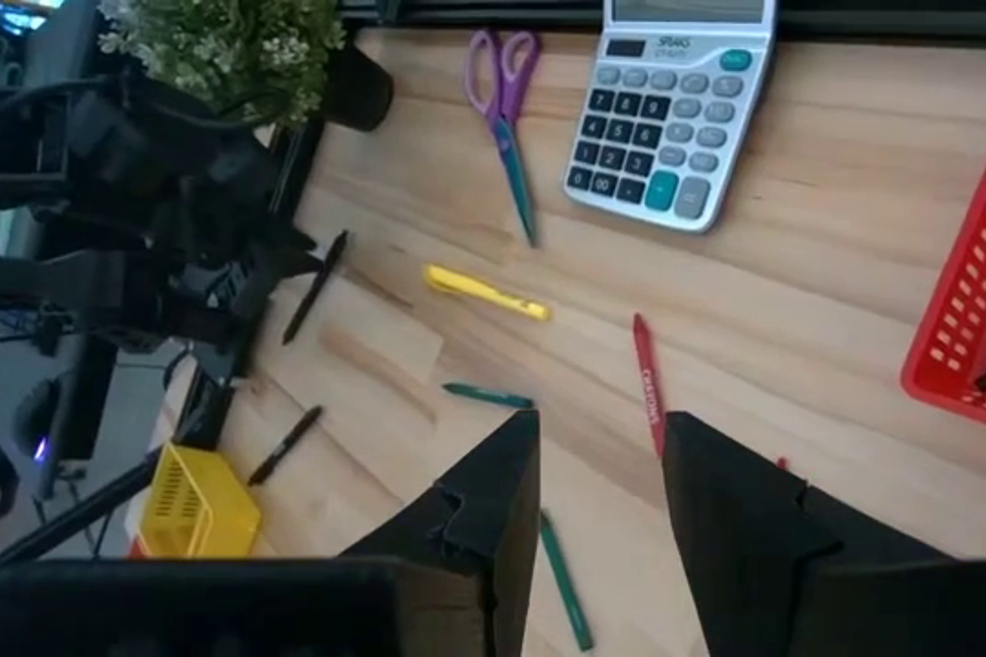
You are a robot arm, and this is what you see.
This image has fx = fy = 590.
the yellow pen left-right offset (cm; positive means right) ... -9.1
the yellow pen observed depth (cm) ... 46.7
